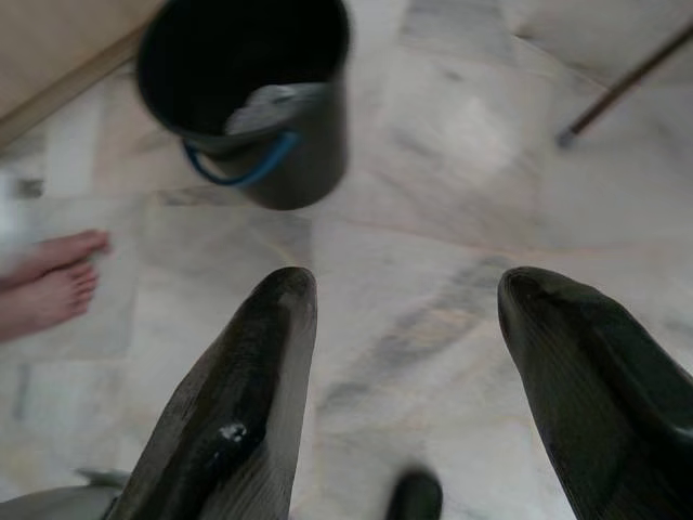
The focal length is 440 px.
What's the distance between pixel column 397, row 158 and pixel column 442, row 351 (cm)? Measured point to point, pixel column 397, row 158 and pixel column 442, row 351 are 35.4 centimeters apart.
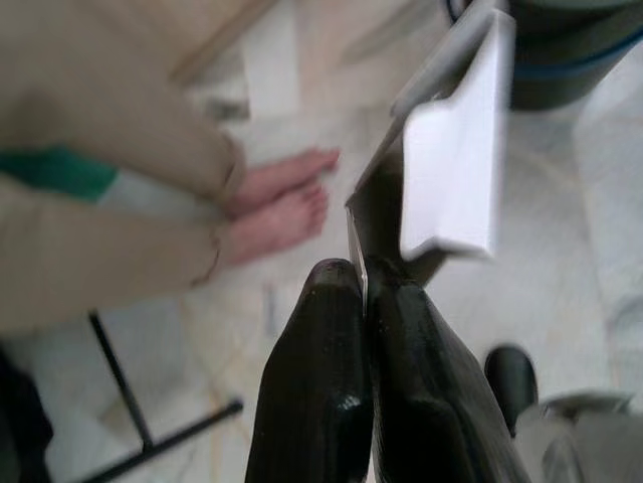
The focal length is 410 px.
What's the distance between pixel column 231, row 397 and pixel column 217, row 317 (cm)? Measured point to point, pixel column 231, row 397 and pixel column 217, row 317 are 14.8 centimeters apart.
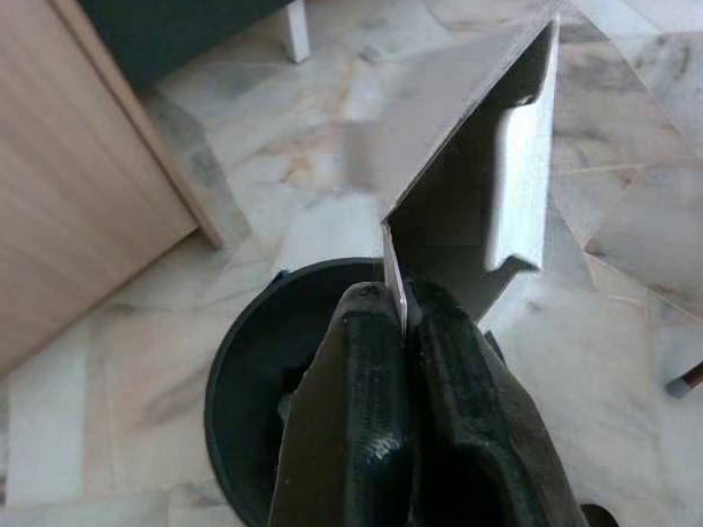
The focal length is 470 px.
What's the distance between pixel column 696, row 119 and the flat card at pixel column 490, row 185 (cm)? Measured point to point, pixel column 696, row 119 and the flat card at pixel column 490, row 185 are 106.2 centimeters apart.
